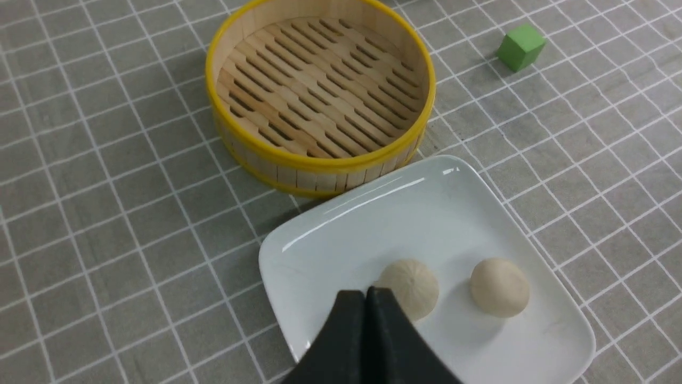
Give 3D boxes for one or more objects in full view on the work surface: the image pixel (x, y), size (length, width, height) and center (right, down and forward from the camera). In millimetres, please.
1. green cube: [520, 47], [37, 37, 34], [210, -165, 566] mm

